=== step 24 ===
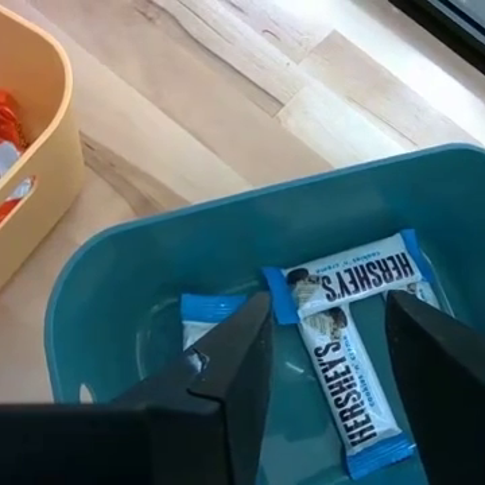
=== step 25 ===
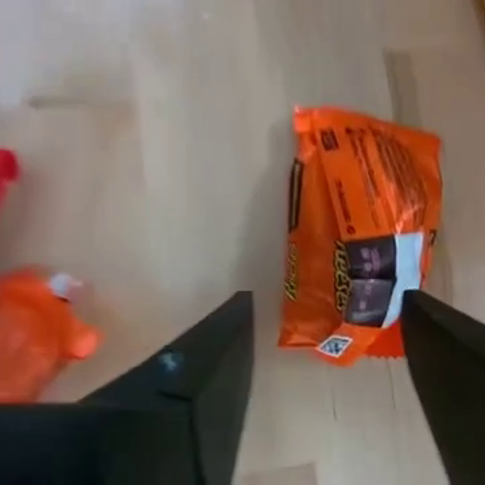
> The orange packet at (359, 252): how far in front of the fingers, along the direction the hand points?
21 mm
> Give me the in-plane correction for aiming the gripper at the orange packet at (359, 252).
right: 7 mm, up: 8 mm
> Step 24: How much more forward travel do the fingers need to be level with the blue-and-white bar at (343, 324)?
104 mm
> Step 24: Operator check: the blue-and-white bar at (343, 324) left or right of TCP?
right
